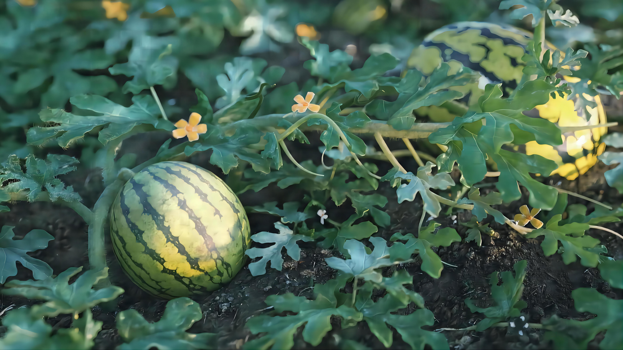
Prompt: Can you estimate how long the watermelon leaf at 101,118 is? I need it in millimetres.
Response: approx. 179 mm

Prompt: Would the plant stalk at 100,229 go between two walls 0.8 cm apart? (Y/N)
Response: N

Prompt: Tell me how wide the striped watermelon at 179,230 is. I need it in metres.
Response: approx. 0.170 m

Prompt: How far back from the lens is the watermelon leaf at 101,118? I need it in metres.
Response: approx. 0.647 m

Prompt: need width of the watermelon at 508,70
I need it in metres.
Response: approx. 0.194 m

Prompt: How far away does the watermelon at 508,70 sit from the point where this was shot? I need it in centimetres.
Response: approx. 73.0 cm

